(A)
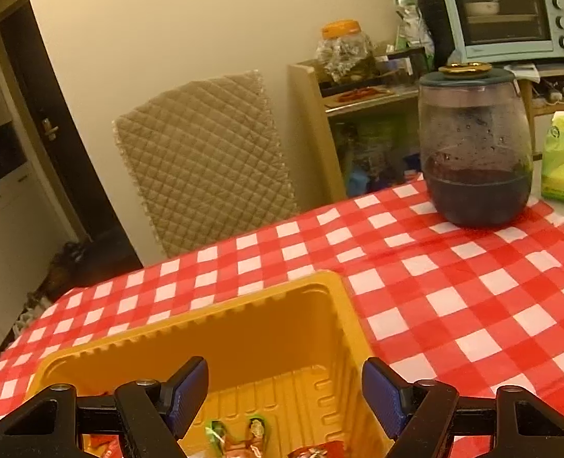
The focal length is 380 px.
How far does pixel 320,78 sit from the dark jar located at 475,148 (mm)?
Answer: 793mm
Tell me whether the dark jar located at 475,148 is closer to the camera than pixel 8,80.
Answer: Yes
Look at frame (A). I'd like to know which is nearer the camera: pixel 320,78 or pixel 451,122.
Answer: Pixel 451,122
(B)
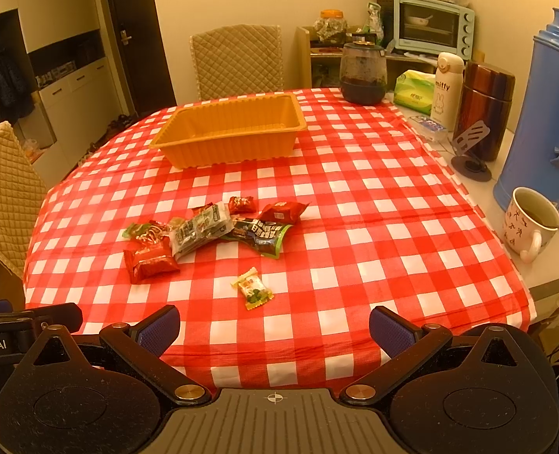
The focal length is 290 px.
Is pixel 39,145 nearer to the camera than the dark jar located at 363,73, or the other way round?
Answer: The dark jar located at 363,73
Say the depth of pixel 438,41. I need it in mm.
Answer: 1076mm
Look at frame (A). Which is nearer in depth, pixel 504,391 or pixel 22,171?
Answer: Pixel 504,391
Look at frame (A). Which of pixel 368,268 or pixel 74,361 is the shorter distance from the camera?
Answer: Pixel 74,361
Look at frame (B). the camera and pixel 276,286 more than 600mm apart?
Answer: No
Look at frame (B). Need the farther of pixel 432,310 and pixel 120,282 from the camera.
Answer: Pixel 120,282
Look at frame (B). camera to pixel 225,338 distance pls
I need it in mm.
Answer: 274mm
